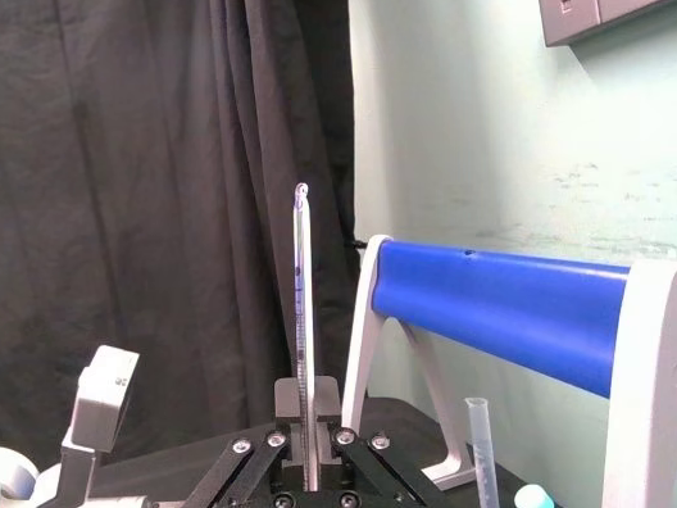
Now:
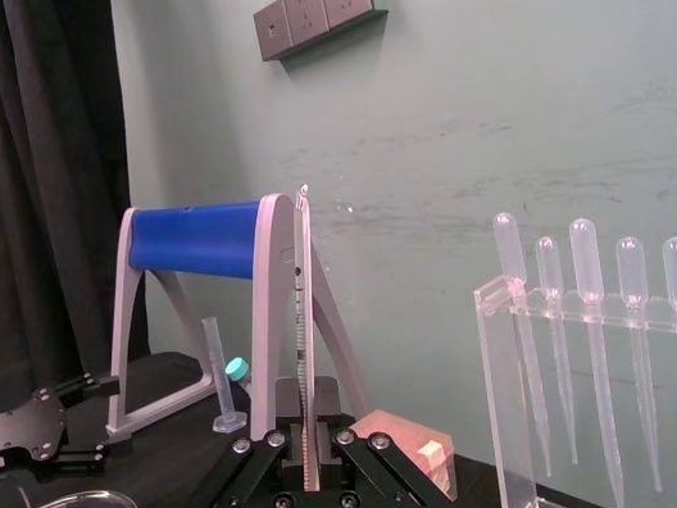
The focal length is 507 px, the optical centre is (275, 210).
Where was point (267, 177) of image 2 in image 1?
[536, 196]
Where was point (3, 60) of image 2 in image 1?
[240, 59]
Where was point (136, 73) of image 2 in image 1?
[369, 70]
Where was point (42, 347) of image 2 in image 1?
[257, 359]
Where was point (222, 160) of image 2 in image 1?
[469, 171]
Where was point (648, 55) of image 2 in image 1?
out of view
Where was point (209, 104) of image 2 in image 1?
[458, 103]
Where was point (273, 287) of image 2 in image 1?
[658, 430]
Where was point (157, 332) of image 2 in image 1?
hidden
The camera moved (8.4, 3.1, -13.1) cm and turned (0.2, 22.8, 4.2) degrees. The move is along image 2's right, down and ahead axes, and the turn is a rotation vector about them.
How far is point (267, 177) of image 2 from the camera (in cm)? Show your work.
In image 1: (536, 196)
Lens distortion: small
Corrected for the turn = (536, 196) rotated by (-0.2, -22.8, -4.2) degrees = (313, 189)
Parallax in x = 313 - 267 = 46 px
Pixels from centre = 313 - 275 = 38 px
Depth = (focal length * move right - pixels from centre * move ahead) / parallax = (507 * 8.4 - 38 * (-13.1)) / 46 = (4258.8 - (-497.8)) / 46 = 4756.6 / 46 = 103.4 cm
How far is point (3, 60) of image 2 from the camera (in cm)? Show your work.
In image 1: (240, 59)
Lens distortion: small
Corrected for the turn = (240, 59) rotated by (-0.2, -22.8, -4.2) degrees = (7, 54)
Parallax in y = 54 - 60 = -6 px, too small to triangulate
Estimated depth ≈ 99.4 cm
